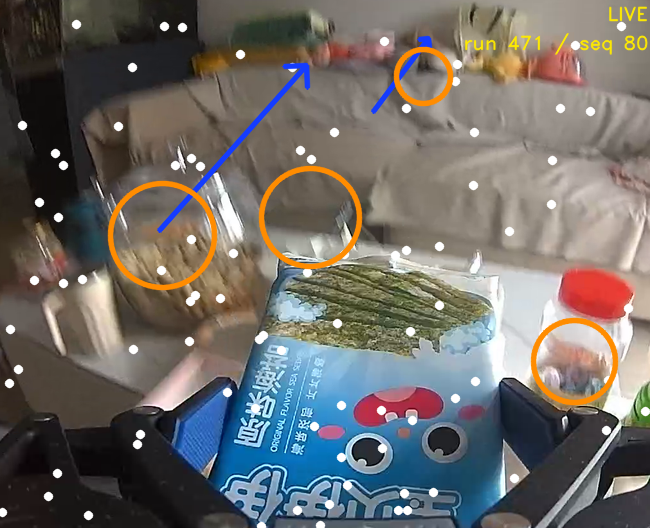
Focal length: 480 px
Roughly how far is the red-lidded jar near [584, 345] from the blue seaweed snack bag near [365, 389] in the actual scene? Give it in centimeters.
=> 29.6 cm
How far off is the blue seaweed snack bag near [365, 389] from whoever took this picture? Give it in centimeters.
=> 12.7 cm
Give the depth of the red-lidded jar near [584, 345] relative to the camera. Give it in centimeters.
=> 34.5 cm
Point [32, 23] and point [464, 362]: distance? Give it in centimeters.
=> 239.1 cm
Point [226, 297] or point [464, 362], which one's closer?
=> Point [464, 362]
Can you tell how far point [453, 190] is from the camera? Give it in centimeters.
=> 142.3 cm
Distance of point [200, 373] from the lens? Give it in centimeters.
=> 40.1 cm
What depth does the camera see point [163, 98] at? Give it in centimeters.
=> 199.4 cm
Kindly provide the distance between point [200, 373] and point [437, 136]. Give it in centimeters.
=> 169.9 cm
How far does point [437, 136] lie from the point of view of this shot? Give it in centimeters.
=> 187.9 cm
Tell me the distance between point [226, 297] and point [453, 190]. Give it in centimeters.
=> 92.3 cm
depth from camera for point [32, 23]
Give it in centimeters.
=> 170.3 cm
